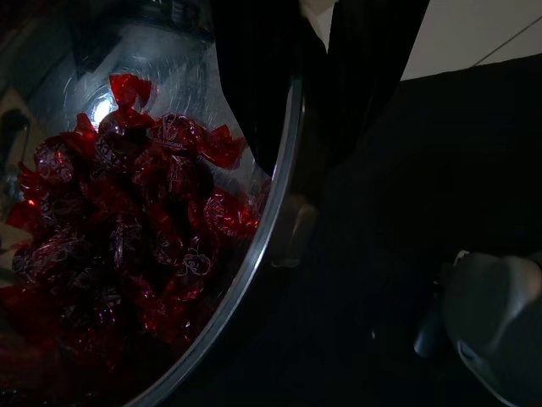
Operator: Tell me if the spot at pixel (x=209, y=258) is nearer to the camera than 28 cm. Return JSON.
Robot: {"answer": true}
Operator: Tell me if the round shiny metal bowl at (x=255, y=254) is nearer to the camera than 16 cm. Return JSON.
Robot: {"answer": true}
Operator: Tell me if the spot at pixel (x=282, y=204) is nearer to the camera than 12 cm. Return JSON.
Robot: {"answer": true}
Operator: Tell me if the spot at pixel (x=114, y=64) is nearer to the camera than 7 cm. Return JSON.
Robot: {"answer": false}
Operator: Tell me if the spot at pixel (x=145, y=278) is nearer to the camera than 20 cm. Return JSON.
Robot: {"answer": true}
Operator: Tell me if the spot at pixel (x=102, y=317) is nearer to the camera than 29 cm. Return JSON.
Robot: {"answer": true}
